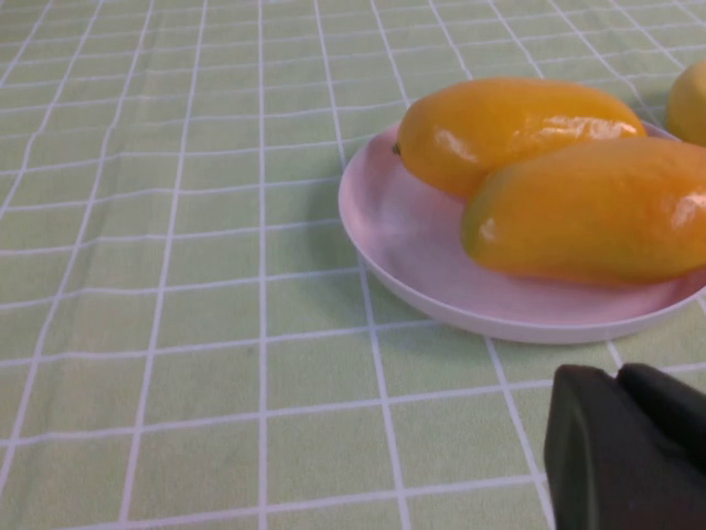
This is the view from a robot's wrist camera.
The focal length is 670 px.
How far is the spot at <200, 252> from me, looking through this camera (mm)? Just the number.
343
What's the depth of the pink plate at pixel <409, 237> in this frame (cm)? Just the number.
33.9
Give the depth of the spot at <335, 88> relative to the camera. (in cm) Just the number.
46.8
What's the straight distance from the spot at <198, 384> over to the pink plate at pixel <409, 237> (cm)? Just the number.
12.9
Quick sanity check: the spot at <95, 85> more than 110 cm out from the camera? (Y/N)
N
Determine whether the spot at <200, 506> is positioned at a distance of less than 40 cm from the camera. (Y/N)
Y
